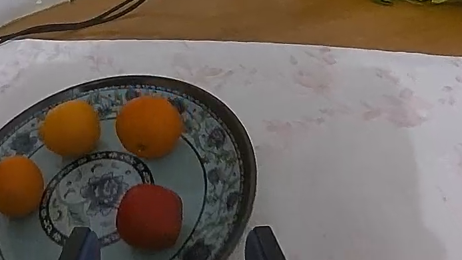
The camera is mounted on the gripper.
1. Which way should I slide the crop box to centre the red fruit at (149, 212), left or right?
A) right
B) left
B) left
2. Which side, left or right, should the arm veer to avoid clipping the red fruit at (149, 212)?
A) right
B) left
A) right
